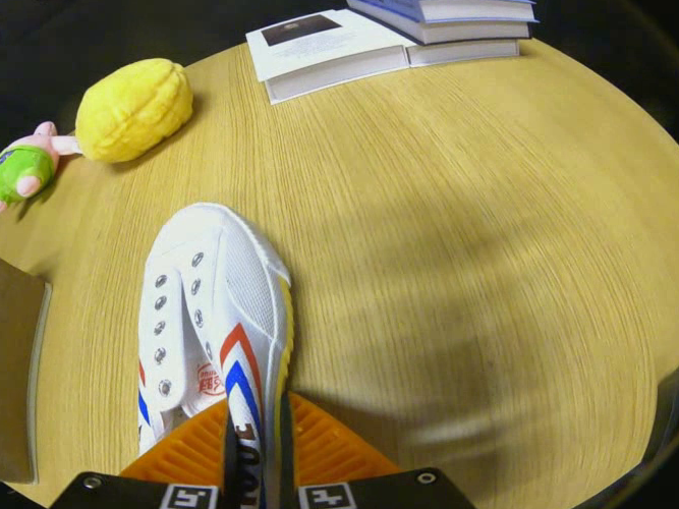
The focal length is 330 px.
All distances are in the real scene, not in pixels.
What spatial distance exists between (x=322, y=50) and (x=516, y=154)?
23.8 centimetres

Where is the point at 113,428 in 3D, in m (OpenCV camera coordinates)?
(-0.154, 0.147, 0.168)

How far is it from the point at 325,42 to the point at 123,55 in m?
0.526

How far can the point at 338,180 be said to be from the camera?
0.240m

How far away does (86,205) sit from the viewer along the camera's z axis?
0.329 metres

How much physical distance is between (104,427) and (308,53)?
450 mm

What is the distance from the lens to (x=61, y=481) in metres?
0.140

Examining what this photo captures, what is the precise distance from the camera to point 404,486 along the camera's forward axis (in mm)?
65

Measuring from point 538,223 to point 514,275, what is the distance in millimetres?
46

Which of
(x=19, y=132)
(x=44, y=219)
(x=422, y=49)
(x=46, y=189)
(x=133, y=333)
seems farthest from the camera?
(x=19, y=132)

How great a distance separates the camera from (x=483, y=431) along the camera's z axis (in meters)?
0.132

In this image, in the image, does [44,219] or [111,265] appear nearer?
[111,265]

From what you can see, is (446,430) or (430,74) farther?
(430,74)

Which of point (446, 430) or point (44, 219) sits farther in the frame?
point (44, 219)

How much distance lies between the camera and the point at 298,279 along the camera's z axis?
203 mm

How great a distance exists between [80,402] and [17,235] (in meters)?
0.418

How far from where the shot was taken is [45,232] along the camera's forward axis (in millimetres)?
333

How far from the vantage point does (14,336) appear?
19.5 centimetres

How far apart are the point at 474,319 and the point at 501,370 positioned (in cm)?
3.5

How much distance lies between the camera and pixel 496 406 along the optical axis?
0.137 m

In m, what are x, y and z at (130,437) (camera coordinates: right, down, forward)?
(-0.134, 0.147, 0.163)

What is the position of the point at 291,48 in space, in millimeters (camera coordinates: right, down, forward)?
(-39, -284, 327)

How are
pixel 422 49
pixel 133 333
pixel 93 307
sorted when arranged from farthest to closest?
pixel 422 49 → pixel 93 307 → pixel 133 333
